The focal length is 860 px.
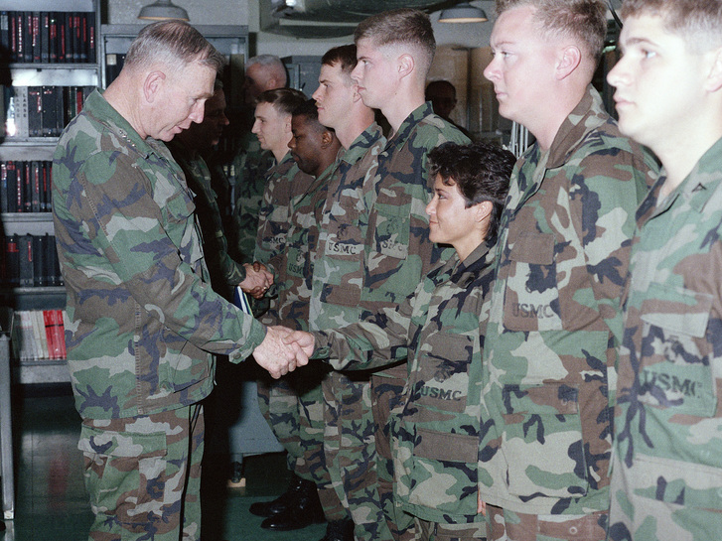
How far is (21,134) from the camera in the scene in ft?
17.2

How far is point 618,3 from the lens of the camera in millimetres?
6861

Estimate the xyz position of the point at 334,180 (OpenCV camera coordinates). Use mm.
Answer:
(-101, -337, 3219)

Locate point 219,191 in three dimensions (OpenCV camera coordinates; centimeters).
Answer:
(-86, -48, 522)

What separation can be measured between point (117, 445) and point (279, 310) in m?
1.76

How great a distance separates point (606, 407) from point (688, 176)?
1.67 feet

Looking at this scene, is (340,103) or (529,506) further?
(340,103)

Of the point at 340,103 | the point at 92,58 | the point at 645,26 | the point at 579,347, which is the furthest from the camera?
the point at 92,58

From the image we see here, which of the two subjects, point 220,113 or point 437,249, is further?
point 220,113

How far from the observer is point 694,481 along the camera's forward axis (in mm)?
1311

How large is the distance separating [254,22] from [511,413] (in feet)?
22.1

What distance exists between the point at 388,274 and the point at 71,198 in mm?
942

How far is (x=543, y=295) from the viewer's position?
1.68 meters

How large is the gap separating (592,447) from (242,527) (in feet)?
7.89

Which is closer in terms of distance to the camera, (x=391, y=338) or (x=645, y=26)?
(x=645, y=26)

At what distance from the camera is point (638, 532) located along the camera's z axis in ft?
4.55

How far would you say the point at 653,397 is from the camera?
1365mm

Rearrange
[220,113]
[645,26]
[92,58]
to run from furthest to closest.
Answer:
[92,58], [220,113], [645,26]

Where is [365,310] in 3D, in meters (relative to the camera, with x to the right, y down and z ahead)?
(0.02, 0.12, 2.68)

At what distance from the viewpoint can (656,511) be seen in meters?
1.36

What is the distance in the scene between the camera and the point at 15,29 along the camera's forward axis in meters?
5.15

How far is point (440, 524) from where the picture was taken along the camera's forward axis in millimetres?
2154

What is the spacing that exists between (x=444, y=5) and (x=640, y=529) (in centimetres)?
723
